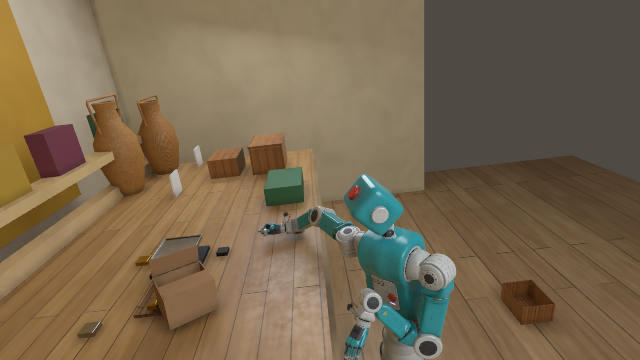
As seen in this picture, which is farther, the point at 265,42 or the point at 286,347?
the point at 265,42

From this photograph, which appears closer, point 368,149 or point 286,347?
point 286,347

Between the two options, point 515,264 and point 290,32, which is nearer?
point 515,264

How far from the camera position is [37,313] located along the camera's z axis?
122.6 cm

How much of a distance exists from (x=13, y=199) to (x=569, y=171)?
4684mm

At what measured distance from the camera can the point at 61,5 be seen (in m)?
2.683

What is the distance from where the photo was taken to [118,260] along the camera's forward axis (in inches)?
59.24

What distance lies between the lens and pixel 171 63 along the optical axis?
3.252m

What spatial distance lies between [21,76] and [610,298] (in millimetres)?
3804

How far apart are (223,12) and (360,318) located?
117.74 inches

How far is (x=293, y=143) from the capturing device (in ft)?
11.726

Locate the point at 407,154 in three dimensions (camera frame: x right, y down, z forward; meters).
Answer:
(0.912, -0.266, 3.673)

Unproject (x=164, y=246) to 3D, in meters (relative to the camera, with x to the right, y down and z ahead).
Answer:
(-0.630, 0.269, 1.428)

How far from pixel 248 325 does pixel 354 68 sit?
278.0 centimetres

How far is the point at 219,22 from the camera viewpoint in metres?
3.150

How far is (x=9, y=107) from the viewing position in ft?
6.718

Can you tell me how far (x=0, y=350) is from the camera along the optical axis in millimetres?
1077

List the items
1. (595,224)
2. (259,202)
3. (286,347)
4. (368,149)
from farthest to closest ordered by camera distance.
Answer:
(368,149) > (595,224) > (259,202) > (286,347)

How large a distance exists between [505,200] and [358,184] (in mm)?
2938

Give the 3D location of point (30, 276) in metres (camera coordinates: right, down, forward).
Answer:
(-1.198, 0.399, 1.459)

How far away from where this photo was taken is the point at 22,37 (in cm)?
227.2

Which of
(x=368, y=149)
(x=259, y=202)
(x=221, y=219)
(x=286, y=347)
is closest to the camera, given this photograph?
(x=286, y=347)

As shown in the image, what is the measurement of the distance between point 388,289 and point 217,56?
286.7 centimetres
